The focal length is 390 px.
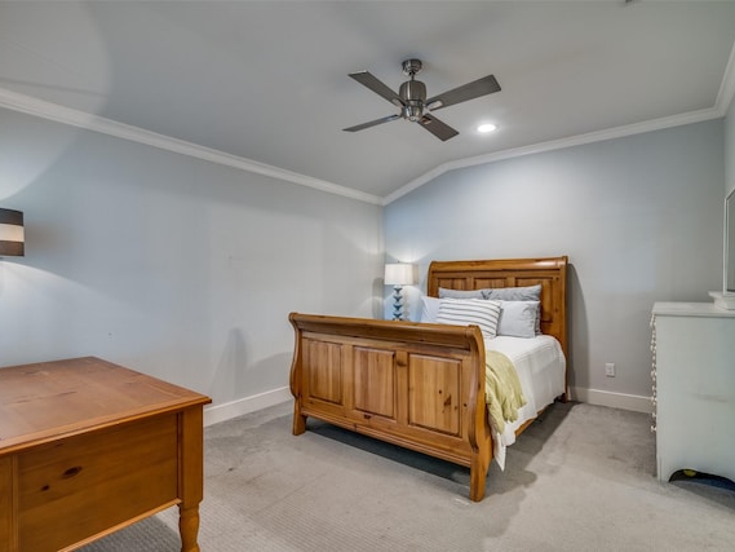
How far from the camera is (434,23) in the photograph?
2.21 metres

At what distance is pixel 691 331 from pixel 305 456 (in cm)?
255

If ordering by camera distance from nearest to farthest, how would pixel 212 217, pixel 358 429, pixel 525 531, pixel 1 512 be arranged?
pixel 1 512 → pixel 525 531 → pixel 358 429 → pixel 212 217

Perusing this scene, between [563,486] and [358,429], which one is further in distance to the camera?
[358,429]

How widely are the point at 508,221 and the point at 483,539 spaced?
3167mm

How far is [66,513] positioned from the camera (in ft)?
4.26

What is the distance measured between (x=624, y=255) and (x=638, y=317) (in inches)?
22.8

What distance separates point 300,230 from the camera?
4.18m

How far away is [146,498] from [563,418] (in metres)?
3.19

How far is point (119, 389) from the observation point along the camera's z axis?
1721 millimetres

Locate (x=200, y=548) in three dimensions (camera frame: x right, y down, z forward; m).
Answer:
(-0.77, 1.26, 1.83)

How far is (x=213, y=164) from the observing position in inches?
136

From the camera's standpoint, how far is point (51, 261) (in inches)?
102

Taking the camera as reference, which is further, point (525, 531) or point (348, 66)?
point (348, 66)

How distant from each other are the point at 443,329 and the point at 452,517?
97 centimetres

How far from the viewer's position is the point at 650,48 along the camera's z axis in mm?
2436

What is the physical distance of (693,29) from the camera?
2253 millimetres

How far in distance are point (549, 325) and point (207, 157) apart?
11.6 ft

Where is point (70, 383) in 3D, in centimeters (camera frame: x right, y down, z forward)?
(-139, 50, 187)

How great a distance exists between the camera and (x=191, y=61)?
242 cm

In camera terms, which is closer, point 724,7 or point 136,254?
point 724,7

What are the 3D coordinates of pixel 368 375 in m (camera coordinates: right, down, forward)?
(0.01, 0.69, 2.72)

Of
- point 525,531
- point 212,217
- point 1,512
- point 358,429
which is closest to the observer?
point 1,512
